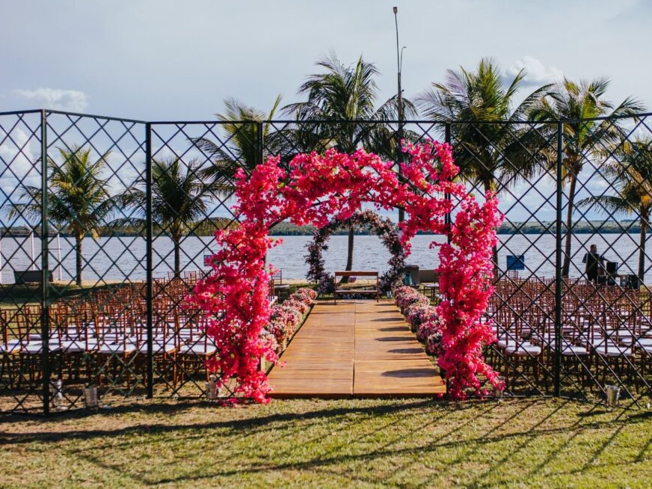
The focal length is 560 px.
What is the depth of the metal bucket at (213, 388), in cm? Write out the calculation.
Edge pixels: (212, 374), (213, 399)
Physical span ≈ 32.8 cm
Apparent span = √((213 - 212)² + (399 - 374)²) = 25 px
Distance = focal length × physical span / apparent span = 560 × 32.8 / 25 = 734.7 cm
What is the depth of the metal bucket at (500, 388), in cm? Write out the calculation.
Edge pixels: (500, 375), (499, 399)
Physical span ≈ 30.9 cm
Apparent span = √((500 - 499)² + (399 - 375)²) = 24 px
Distance = focal length × physical span / apparent span = 560 × 30.9 / 24 = 721.0 cm
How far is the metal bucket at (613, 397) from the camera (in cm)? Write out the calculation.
Edge pixels: (612, 384), (612, 409)
Physical span ≈ 30.4 cm
Apparent span = 409 - 384 = 25 px
Distance = focal length × physical span / apparent span = 560 × 30.4 / 25 = 681.0 cm
